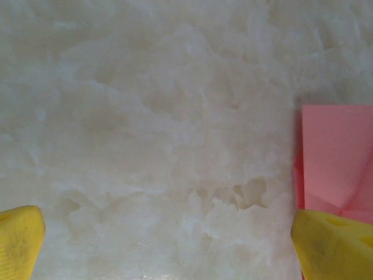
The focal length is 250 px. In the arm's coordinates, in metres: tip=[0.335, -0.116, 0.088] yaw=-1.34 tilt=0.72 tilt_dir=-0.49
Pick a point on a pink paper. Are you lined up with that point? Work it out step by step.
Pink paper: pixel (335, 159)
Where the gripper would land if lowered vertically: (108, 189)
Offset right in the picture ≈ 0.210 m
Offset up in the picture ≈ 0.015 m
Picture right, in the arm's axes = (cos(yaw), sin(yaw)) = (cos(-1.34), sin(-1.34)) = (0.229, -0.973)
Picture up, in the arm's axes = (-sin(yaw), cos(yaw)) = (0.973, 0.229)
Move = offset right × picture right + offset up × picture up = 0.210 × (0.229, -0.973) + 0.015 × (0.973, 0.229) = (0.063, -0.201) m
Target = tip + move = (0.335, -0.116) + (0.063, -0.201) = (0.398, -0.317) m
Distance to move = √(0.063² + (-0.201)²) = 0.211 m
Lined up (within 0.02 m)? 0.211 ≥ 0.02, so no
